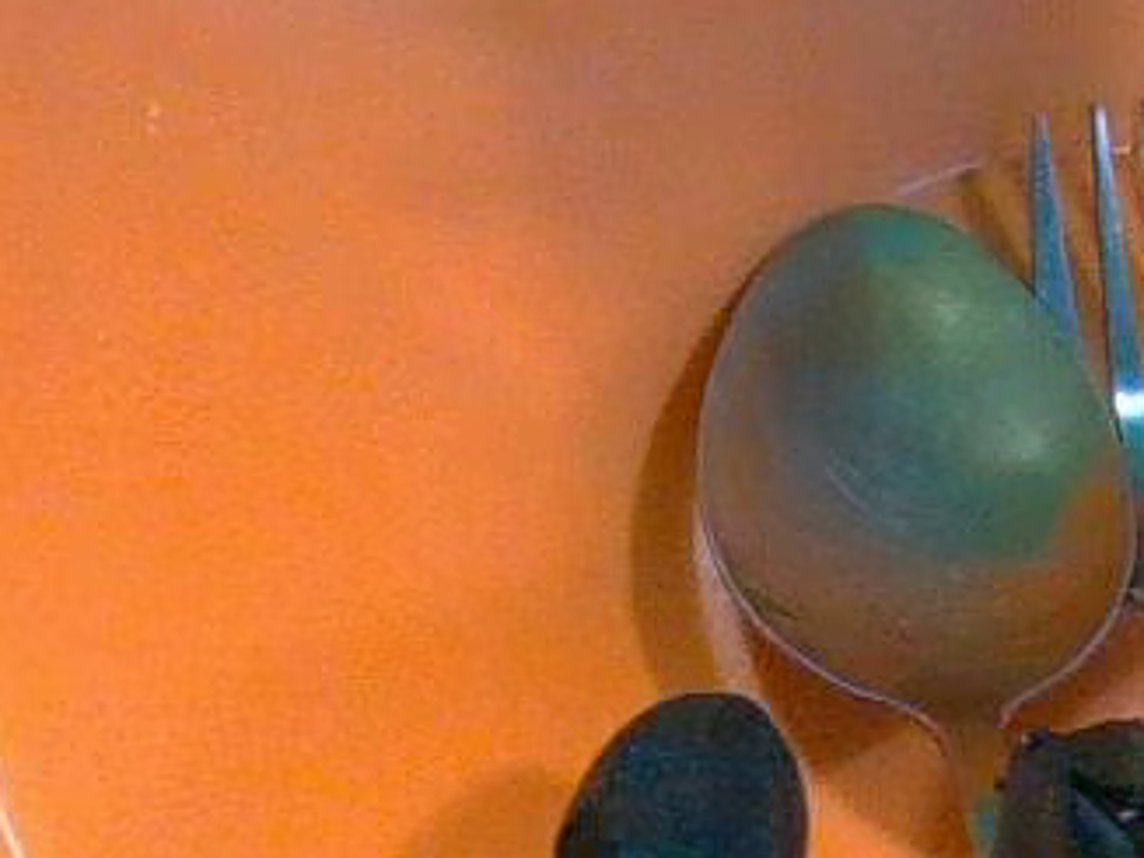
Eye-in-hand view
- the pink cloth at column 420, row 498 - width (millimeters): no pink cloth in this image
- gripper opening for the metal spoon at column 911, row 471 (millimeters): 45
